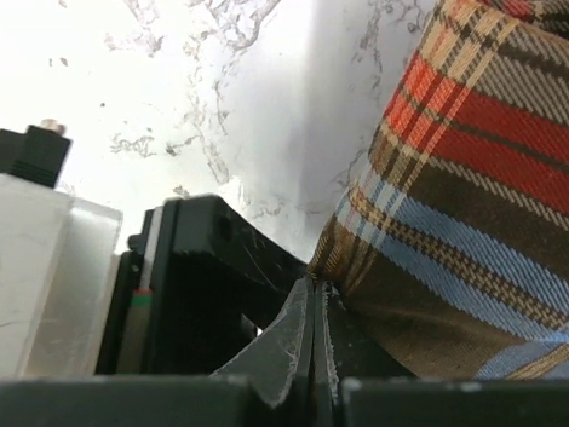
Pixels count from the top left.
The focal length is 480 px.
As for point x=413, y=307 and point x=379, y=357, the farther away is point x=413, y=307.
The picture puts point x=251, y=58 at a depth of 18.2 cm.
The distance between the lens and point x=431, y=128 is 10.5 cm.
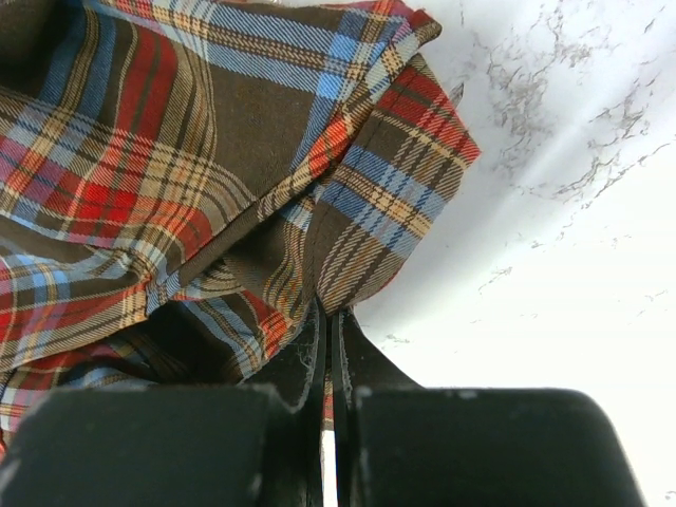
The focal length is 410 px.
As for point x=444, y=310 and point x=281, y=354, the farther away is point x=444, y=310.
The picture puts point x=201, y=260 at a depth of 18.8 cm.
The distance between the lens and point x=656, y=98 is 17.0 cm.
